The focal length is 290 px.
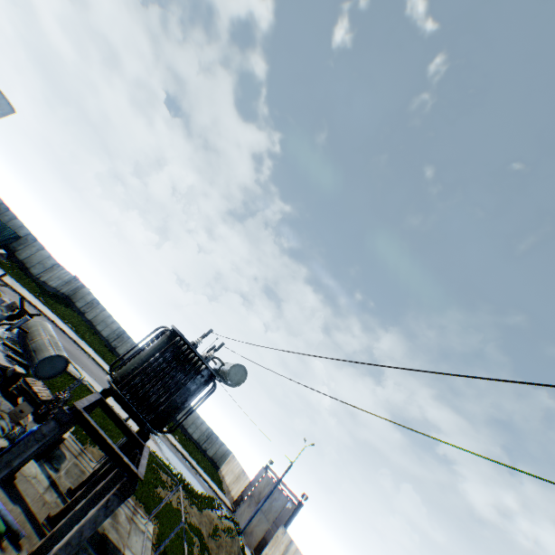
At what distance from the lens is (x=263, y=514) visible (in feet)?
98.8

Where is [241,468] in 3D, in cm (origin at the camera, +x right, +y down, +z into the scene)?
(-517, 2725, 4093)

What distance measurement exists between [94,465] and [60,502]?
14.4ft

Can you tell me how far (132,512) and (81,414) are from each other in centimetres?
1138

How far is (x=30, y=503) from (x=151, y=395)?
455cm

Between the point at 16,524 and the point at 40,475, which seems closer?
the point at 16,524

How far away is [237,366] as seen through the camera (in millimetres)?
11263

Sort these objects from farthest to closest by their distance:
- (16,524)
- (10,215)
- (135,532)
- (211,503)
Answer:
(10,215) > (211,503) > (135,532) > (16,524)

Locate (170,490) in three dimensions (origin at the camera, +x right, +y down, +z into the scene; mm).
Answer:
(-7392, 14629, 19695)

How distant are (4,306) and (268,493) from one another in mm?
26019

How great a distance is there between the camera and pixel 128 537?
12134 mm

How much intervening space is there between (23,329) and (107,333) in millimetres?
43961

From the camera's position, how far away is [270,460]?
38188 mm

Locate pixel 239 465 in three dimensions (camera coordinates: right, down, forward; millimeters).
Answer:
(-5726, 27684, 42169)

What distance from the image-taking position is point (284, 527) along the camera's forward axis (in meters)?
26.4

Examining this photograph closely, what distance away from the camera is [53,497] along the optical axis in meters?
10.1

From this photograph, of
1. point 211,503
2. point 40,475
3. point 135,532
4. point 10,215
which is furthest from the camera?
point 10,215

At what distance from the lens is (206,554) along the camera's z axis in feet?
57.6

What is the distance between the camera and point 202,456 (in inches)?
1707

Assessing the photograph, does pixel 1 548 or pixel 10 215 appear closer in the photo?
pixel 1 548

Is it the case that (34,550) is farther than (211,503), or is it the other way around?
(211,503)

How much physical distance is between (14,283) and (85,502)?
2786 cm

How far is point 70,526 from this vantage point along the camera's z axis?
752 cm
